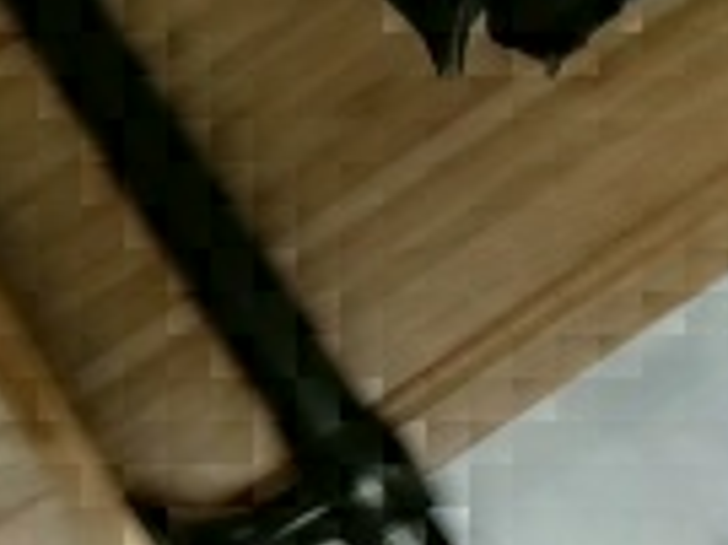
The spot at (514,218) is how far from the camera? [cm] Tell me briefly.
I'd estimate 46.7 centimetres.
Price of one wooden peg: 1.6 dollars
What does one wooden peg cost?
1.6 dollars
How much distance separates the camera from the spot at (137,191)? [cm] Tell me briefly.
Close to 40.6 centimetres.
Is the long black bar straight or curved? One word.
Straight
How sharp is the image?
Blurry and blocky
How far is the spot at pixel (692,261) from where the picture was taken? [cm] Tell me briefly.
The spot at pixel (692,261) sits about 46.7 centimetres away.
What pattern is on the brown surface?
It has lighter and darker streaks like wood grain.
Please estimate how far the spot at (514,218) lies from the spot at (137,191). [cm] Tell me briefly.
Looks like 11.4 centimetres.
